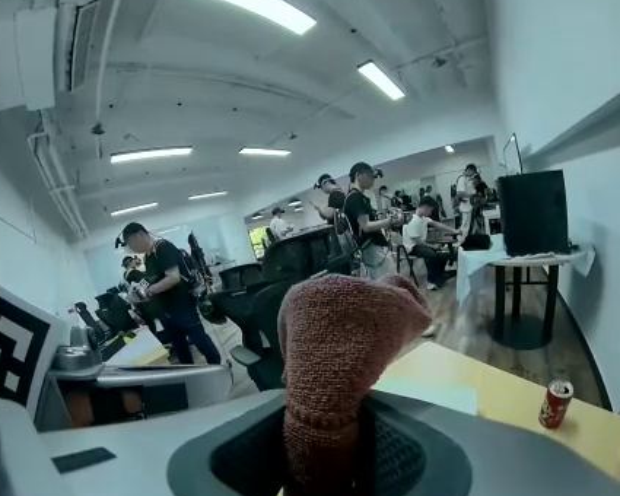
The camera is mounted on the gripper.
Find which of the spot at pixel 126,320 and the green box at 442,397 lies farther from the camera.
spot at pixel 126,320

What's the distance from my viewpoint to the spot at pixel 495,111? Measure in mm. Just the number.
2932

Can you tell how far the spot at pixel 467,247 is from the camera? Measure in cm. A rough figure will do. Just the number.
152

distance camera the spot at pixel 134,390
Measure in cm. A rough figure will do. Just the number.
10

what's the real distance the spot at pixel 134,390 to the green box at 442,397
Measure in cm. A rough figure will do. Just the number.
50

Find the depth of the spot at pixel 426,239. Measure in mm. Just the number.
2820

